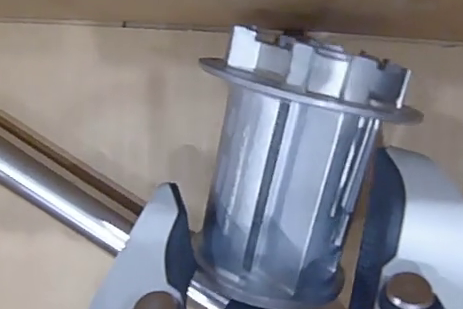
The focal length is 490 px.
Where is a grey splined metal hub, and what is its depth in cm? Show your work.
Location: (295, 165)
Endpoints: (247, 305), (323, 43)
Size in pixels = sqrt((323 - 247)^2 + (305 - 43)^2) = 273 px
Physical size ≈ 6.5 cm
Depth = focal length * physical size / size in pixels = 490 * 6.5 / 273 = 11.7 cm
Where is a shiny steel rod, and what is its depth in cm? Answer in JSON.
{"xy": [39, 165], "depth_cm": 15.4}
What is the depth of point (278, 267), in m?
0.120
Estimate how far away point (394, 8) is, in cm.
10.7
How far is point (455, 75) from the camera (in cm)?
15.1
